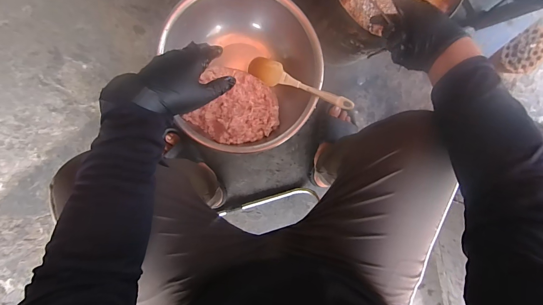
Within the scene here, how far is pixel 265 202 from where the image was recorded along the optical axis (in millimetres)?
973

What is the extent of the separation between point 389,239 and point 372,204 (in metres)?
0.059

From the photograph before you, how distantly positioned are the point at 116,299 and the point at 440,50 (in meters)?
0.530

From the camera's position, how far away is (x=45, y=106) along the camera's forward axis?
2.725 ft

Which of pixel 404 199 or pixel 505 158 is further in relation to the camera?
pixel 404 199

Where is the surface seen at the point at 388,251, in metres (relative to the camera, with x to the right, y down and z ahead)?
(0.184, 0.156, 0.472)

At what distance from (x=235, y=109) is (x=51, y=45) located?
571 millimetres

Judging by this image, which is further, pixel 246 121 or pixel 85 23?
pixel 85 23

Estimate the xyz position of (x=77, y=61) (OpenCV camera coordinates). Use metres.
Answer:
(-0.529, -0.249, 0.816)

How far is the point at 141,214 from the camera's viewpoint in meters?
0.366

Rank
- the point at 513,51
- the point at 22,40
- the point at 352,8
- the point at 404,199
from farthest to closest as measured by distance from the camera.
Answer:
the point at 513,51, the point at 22,40, the point at 352,8, the point at 404,199

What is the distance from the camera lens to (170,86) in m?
0.360

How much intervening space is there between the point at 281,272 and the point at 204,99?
0.252 meters

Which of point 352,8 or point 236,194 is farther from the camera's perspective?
point 236,194

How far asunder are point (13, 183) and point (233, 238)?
2.541 ft

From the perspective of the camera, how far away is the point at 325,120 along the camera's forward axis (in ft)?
3.018

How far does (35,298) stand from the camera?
0.306m

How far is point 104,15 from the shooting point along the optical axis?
77.6 centimetres

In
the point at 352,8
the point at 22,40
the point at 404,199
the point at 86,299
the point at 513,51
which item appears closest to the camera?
the point at 86,299

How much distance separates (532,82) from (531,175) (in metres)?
1.026

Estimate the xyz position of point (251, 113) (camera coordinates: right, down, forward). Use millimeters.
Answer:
(-40, -78, 591)

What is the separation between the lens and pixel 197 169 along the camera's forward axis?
76.7 centimetres

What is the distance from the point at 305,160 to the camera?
97.3 centimetres
